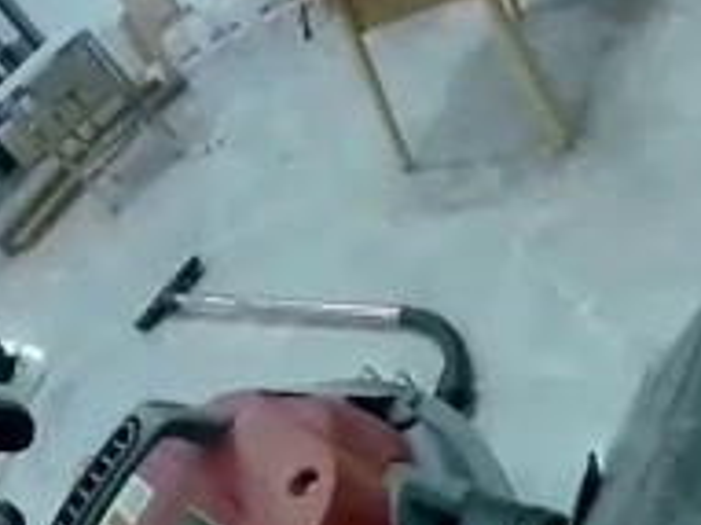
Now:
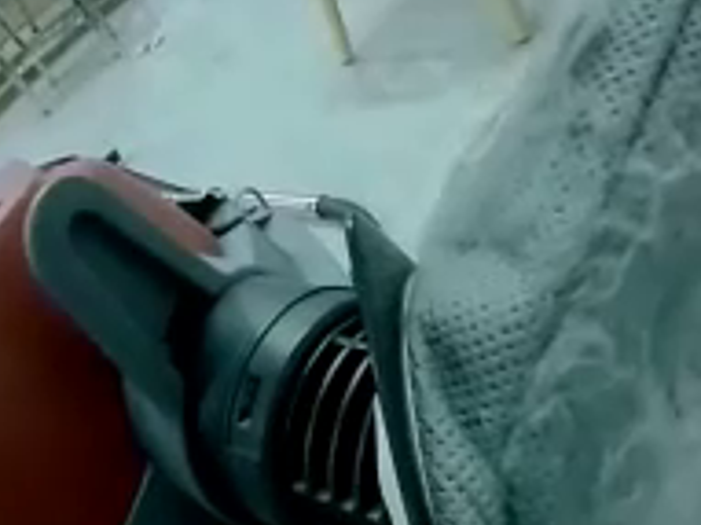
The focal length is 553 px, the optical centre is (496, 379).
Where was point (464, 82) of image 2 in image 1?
[520, 190]
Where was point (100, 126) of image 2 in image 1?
[175, 228]
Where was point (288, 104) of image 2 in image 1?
[356, 212]
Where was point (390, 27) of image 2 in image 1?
[442, 131]
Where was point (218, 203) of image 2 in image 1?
[389, 402]
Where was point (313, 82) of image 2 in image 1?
[378, 189]
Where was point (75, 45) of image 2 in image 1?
[134, 143]
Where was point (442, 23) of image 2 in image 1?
[491, 128]
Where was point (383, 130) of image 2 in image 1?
[450, 238]
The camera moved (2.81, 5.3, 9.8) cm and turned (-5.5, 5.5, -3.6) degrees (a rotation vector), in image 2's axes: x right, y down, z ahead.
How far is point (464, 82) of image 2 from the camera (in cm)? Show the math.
Same point in image 1: (520, 190)
Lens distortion: too large to triangulate
Estimated depth ≈ 89.0 cm
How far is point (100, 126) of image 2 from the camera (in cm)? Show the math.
Same point in image 1: (175, 228)
Lens distortion: too large to triangulate
Estimated depth ≈ 150.7 cm
